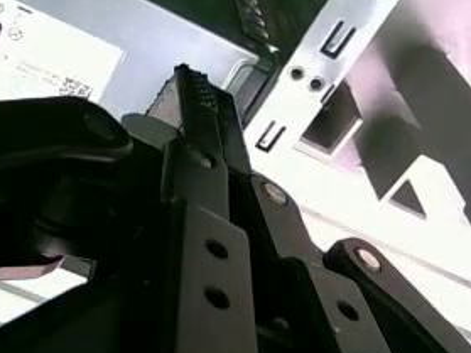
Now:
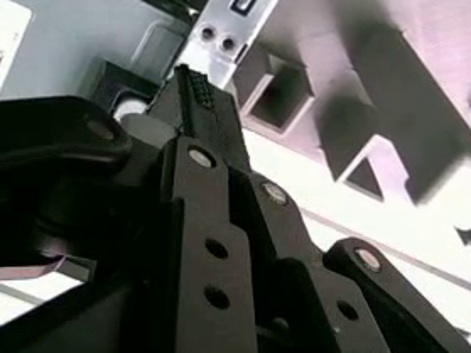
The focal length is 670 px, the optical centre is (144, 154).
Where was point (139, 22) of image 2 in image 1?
[226, 62]
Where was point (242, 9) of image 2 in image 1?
[331, 52]
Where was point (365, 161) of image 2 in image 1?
[408, 180]
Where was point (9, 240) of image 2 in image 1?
on the gripper
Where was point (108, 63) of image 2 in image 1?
hidden
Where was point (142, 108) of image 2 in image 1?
hidden
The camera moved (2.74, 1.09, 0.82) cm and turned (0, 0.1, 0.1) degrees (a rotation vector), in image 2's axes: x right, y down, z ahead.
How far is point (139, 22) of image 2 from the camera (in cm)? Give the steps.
Match in image 1: (226, 62)
Lens distortion: small
Corrected for the turn = (226, 62) rotated by (0, -0.1, -0.1) degrees = (225, 62)
Disparity in x = 225 − 139 = 86 px
Pixels from centre = 225 − 144 = 81 px
Depth = (focal length × move right − pixels from centre × move ahead) / disparity = (670 × 2.74 − 81 × 0.82) / 86 = (1835.8 − 66.42) / 86 = 1769.38 / 86 = 20.6 cm
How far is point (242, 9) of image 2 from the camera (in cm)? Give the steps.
Match in image 1: (331, 52)
Lens distortion: small
Corrected for the turn = (331, 52) rotated by (0, -0.1, -0.1) degrees = (330, 52)
Disparity in x = 330 − 242 = 88 px
Pixels from centre = 330 − 144 = 186 px
Depth = (focal length × move right − pixels from centre × move ahead) / disparity = (670 × 2.74 − 186 × 0.82) / 88 = (1835.8 − 152.52) / 88 = 1683.28 / 88 = 19.1 cm
